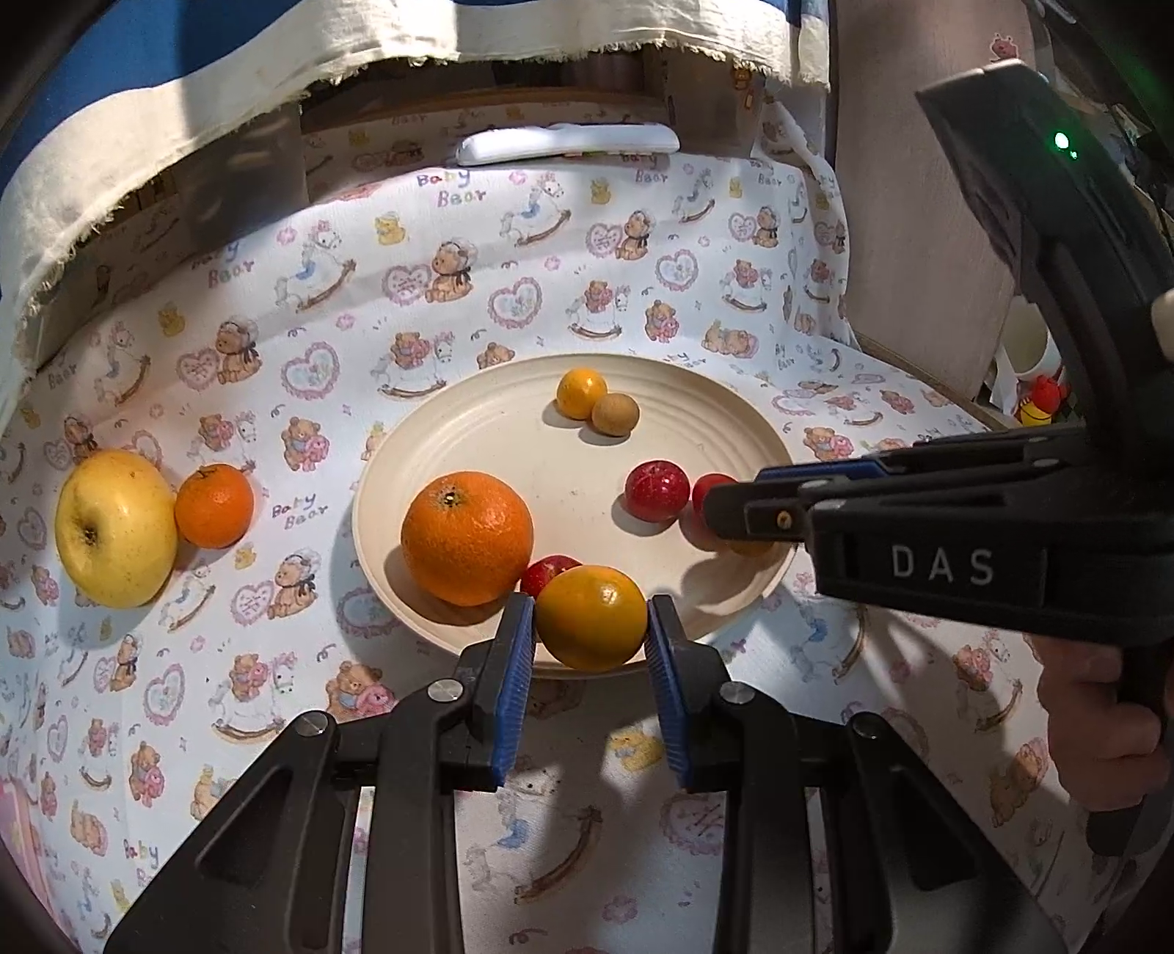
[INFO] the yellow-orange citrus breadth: 1.1 inches
